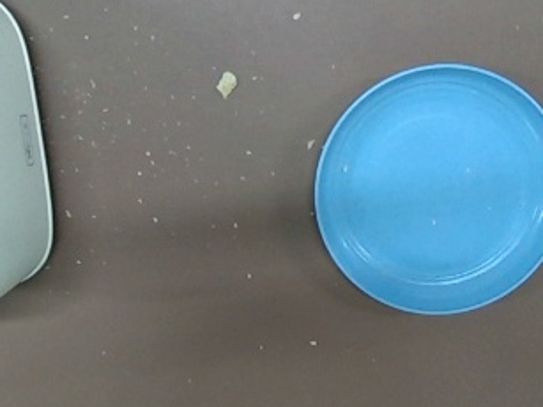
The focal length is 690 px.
Operator: What would you say the width of the blue plate is?
1. 0.036 m 2. 0.113 m 3. 0.199 m 4. 0.064 m
Robot: 3
Operator: How far from the camera would you say the blue plate is?
1. 0.314 m 2. 0.551 m 3. 0.969 m
Robot: 2
